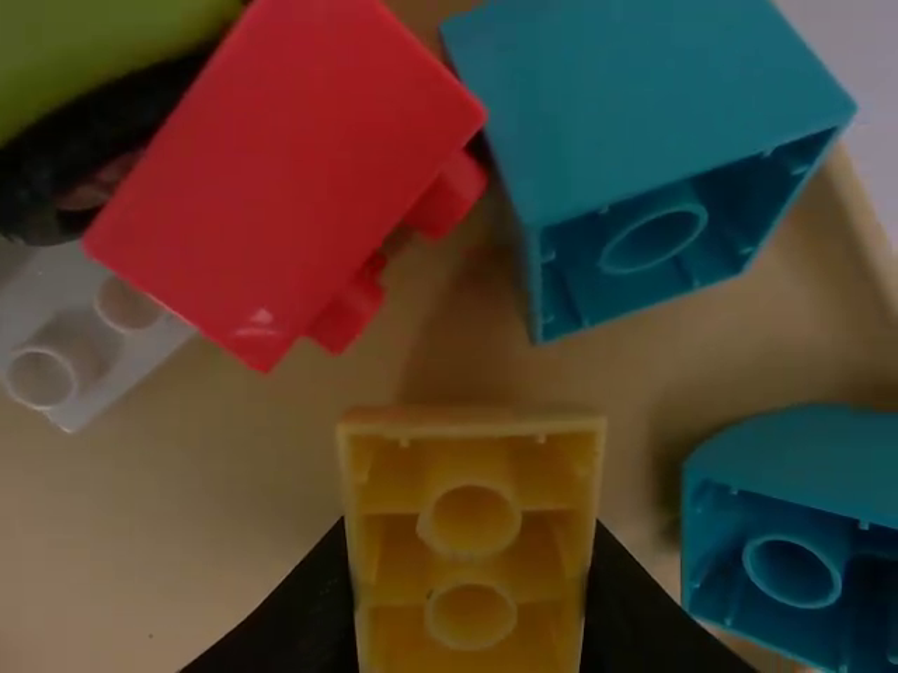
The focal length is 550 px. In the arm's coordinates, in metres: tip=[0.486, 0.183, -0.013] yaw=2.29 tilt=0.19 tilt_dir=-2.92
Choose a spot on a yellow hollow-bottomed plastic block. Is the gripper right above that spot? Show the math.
Yellow hollow-bottomed plastic block: pixel (469, 560)
Where the gripper would land: (463, 540)
Error right in the image: about -0.001 m
Error up in the image: about 0.010 m (measured parallel to the ground, though from here the point appears below the landing spot)
Image right, in the arm's axes = (cos(yaw), sin(yaw)) = (cos(2.29), sin(2.29)) = (-0.659, 0.752)
Image up, in the arm's axes = (-sin(yaw), cos(yaw)) = (-0.752, -0.659)
Move = error right * image right + error up * image up = -0.001 * (-0.659, 0.752) + 0.010 * (-0.752, -0.659) = (-0.007, -0.007) m
New position = tip + move = (0.486, 0.183) + (-0.007, -0.007) = (0.479, 0.176) m
Length of the move = sqrt((-0.007)^2 + (-0.007)^2) = 0.010 m
Lined up (within 0.02 m)? 0.010 < 0.02, so yes
